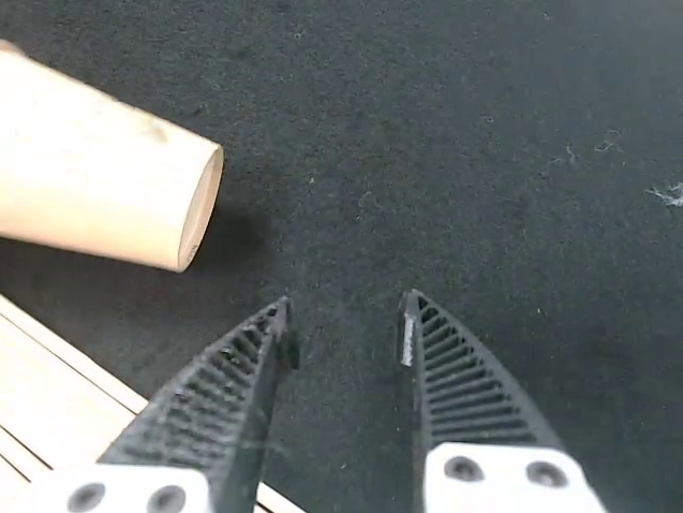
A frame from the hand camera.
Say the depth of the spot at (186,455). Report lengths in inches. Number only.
3.4
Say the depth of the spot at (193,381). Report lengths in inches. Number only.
4.1
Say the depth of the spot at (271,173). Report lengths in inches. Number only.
9.3
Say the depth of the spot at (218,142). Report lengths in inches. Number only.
9.4
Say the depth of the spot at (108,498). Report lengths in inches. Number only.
3.0
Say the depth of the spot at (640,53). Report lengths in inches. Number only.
11.6
